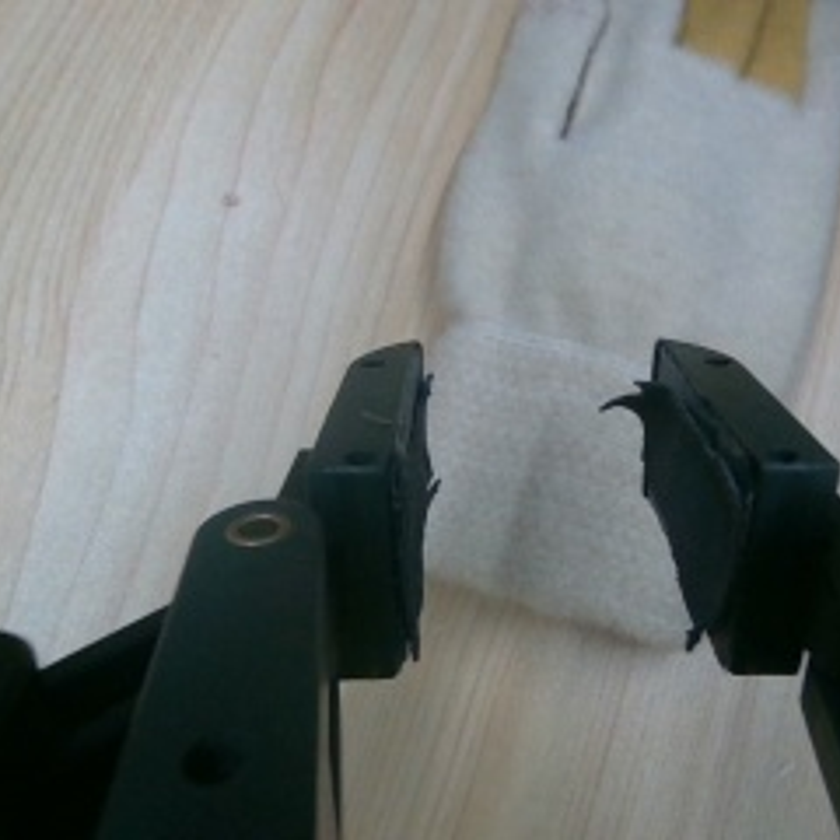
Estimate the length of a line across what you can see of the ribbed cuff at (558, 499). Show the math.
Physical size ≈ 5.4 cm
Edge pixels: (558, 344), (558, 614)
Size in pixels = 614 - 344 = 270 px
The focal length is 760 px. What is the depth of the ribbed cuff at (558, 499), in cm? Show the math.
Depth = focal length × physical size / size in pixels = 760 × 5.4 / 270 = 15.2 cm
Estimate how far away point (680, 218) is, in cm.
16.4
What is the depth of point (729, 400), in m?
0.092
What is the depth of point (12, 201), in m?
0.185
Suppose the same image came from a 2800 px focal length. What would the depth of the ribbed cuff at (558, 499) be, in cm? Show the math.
Depth = focal length × physical size / size in pixels = 2800 × 5.4 / 270 = 56.0 cm
